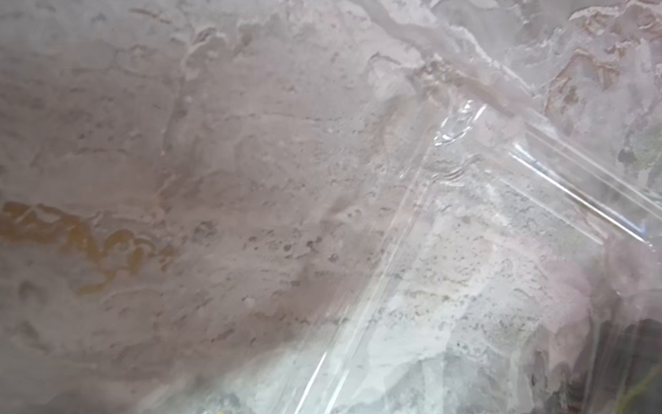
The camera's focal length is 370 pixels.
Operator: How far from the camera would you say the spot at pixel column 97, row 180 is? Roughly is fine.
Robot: 11 centimeters.
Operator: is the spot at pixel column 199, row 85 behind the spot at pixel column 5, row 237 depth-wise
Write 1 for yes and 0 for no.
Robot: 1
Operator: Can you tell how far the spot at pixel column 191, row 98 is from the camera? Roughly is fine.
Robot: 12 centimeters.
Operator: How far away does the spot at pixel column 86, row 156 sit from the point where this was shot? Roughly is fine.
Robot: 11 centimeters.
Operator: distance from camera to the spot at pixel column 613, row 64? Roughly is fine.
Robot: 20 centimeters.
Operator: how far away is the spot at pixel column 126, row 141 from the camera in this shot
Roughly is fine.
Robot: 11 centimeters.
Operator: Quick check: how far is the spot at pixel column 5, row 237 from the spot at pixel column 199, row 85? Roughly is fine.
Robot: 7 centimeters.
